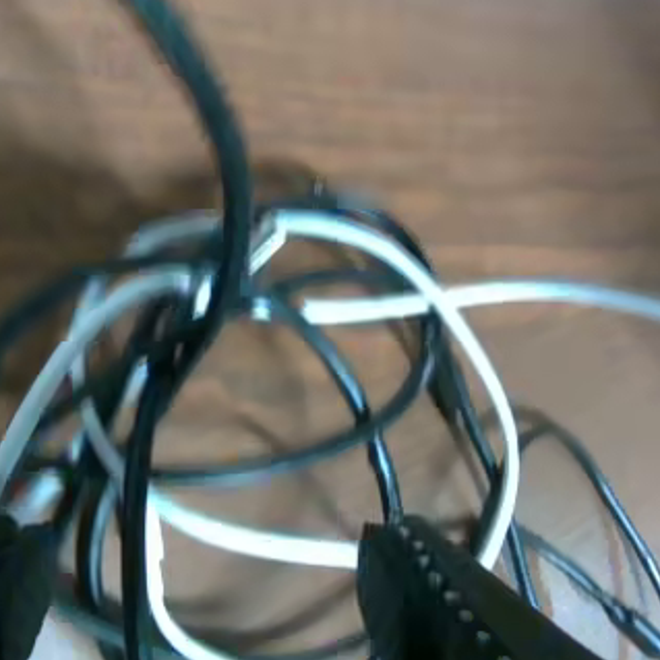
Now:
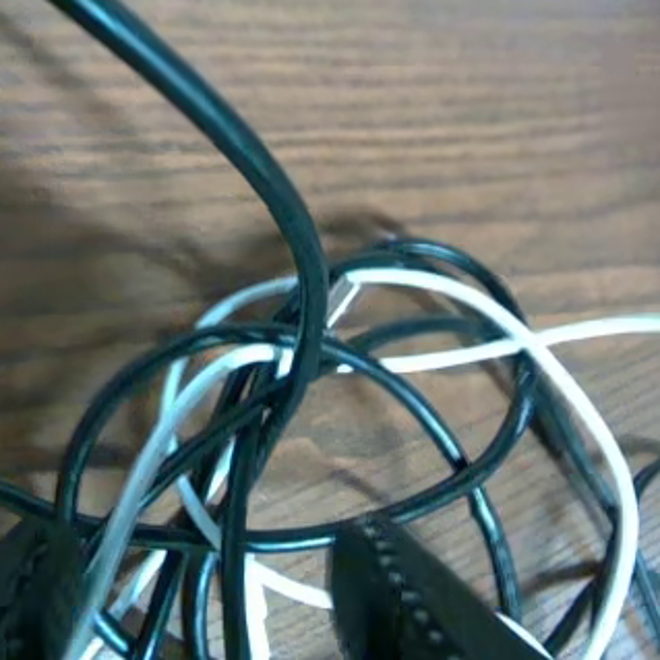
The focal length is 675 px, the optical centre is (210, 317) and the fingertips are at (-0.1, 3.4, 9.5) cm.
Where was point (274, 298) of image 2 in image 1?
[193, 238]
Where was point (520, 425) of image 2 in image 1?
[421, 383]
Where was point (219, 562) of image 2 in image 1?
[120, 497]
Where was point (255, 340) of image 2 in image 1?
[173, 271]
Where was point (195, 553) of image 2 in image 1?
[94, 485]
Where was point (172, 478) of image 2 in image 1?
[77, 410]
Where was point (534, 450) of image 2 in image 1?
[428, 408]
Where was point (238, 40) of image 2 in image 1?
out of view
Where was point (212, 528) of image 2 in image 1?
[114, 461]
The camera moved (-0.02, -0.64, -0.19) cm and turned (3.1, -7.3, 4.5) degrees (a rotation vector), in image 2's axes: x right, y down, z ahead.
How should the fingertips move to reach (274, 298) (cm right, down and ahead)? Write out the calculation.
Match in image 1: (193, 238)
Lens distortion: small
Without the rotation = (193, 238) rotated by (-3.1, 7.3, -4.5) degrees = (274, 273)
Parallax in y = 273 - 298 = -25 px
Pixels from centre = 273 - 317 = -44 px
Depth = (focal length * move down - pixels from centre * move ahead) / parallax = (675 * (-0.64) - (-44) * (-0.19)) / (-25) = (-432 - 8.36) / (-25) = -440.36 / (-25) = 17.6 cm
Right of the camera = (x - centre x) * depth / focal length = (274 - 210) * 17.6 / 675 = 1.7 cm
Down from the camera = (y - centre y) * depth / focal length = (298 - 317) * 17.6 / 675 = -0.5 cm
From the fingertips = (right, down, depth) - fingertips = (1.7, -0.5, 17.6) - (-0.1, 3.4, 9.5) = (1.8, -3.9, 8.1) cm
Between the fingers? no
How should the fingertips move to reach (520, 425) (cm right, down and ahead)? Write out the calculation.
Match in image 1: (421, 383)
Lens distortion: small
Without the rotation = (421, 383) rotated by (-3.1, 7.3, -4.5) degrees = (528, 403)
Parallax in y = 403 - 425 = -22 px
Pixels from centre = 403 - 317 = 86 px
Depth = (focal length * move down - pixels from centre * move ahead) / parallax = (675 * (-0.64) - 86 * (-0.19)) / (-22) = (-432 - (-16.34)) / (-22) = -415.66 / (-22) = 18.9 cm
Right of the camera = (x - centre x) * depth / focal length = (520 - 210) * 18.9 / 675 = 8.7 cm
Down from the camera = (y - centre y) * depth / focal length = (425 - 317) * 18.9 / 675 = 3.0 cm
From the fingertips = (right, down, depth) - fingertips = (8.7, 3.0, 18.9) - (-0.1, 3.4, 9.5) = (8.8, -0.4, 9.4) cm
Between the fingers? no
